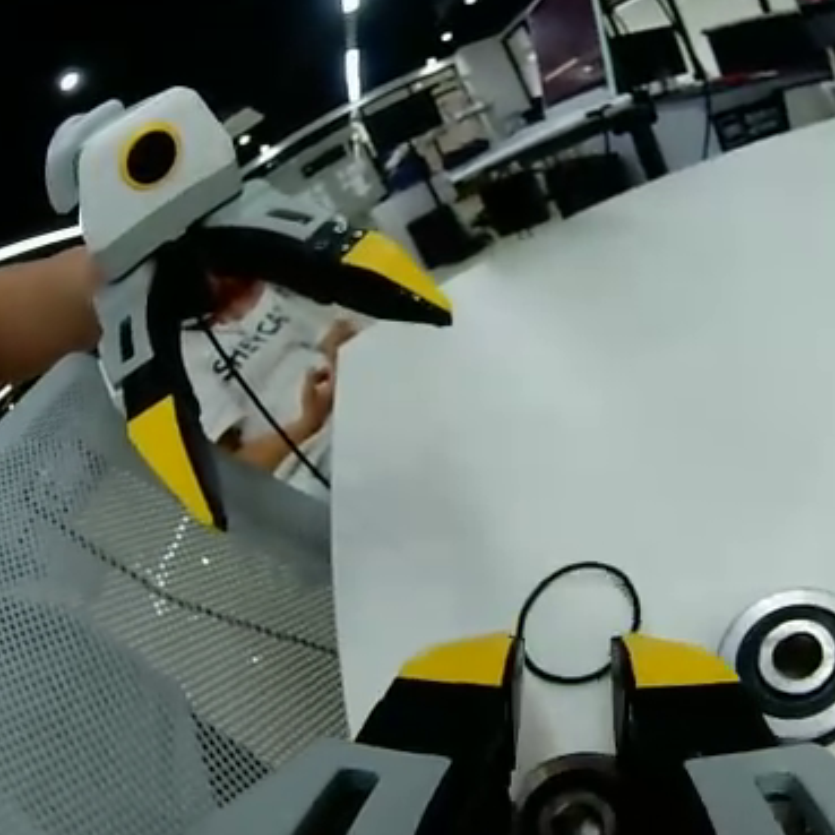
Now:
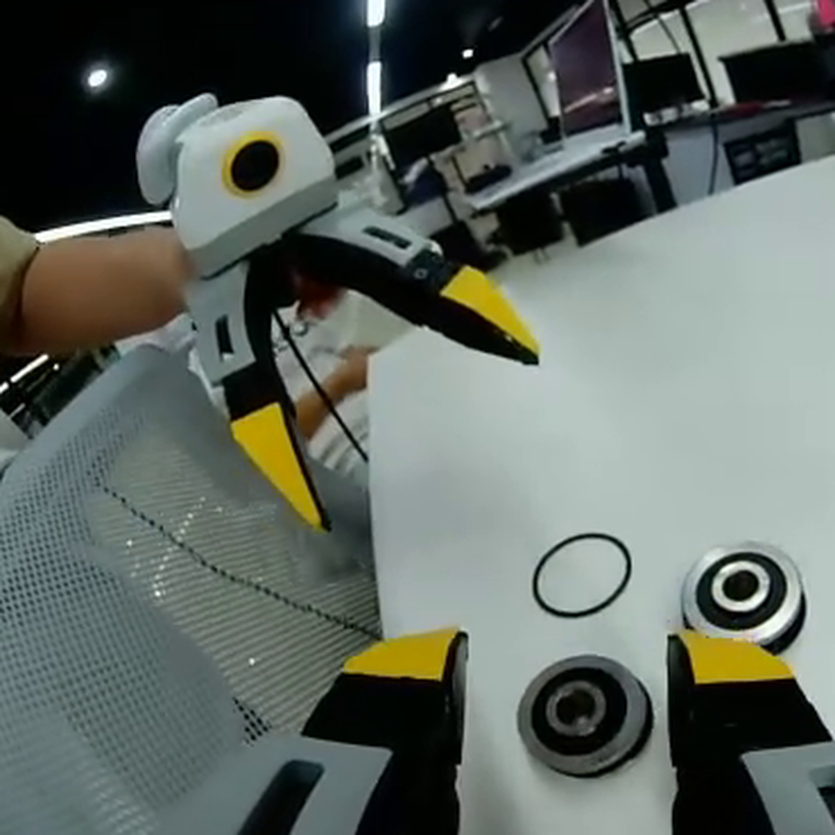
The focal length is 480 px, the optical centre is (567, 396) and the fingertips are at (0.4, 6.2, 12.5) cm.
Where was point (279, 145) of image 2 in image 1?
[175, 135]
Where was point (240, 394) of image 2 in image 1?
[138, 394]
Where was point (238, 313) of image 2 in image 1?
[141, 313]
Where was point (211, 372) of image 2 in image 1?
[113, 375]
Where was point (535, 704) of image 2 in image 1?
[523, 815]
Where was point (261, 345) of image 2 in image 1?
[165, 343]
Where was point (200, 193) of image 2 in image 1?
[100, 192]
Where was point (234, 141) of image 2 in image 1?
[129, 134]
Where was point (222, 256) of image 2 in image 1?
[128, 257]
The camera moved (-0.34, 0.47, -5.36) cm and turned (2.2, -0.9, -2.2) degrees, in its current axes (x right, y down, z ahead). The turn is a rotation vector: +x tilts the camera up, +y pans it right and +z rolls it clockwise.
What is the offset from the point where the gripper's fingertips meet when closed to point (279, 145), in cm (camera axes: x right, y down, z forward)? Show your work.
Match in image 1: (175, 135)
Lens distortion: too large to triangulate
Depth ≈ 15.5 cm
Right of the camera ≈ -12.2 cm
Down from the camera ≈ -10.6 cm
Offset = (right, down, depth) - fingertips = (-12.2, -10.6, 15.5) - (0.4, 6.2, 12.5) = (-12.6, -16.8, 3.0) cm
Between the fingers? no
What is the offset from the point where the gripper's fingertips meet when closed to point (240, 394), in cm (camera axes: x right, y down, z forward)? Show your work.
Match in image 1: (138, 394)
Lens distortion: too large to triangulate
Depth ≈ 14.6 cm
Right of the camera ≈ -11.9 cm
Down from the camera ≈ -0.1 cm
Offset = (right, down, depth) - fingertips = (-11.9, -0.1, 14.6) - (0.4, 6.2, 12.5) = (-12.3, -6.3, 2.1) cm
Between the fingers? no
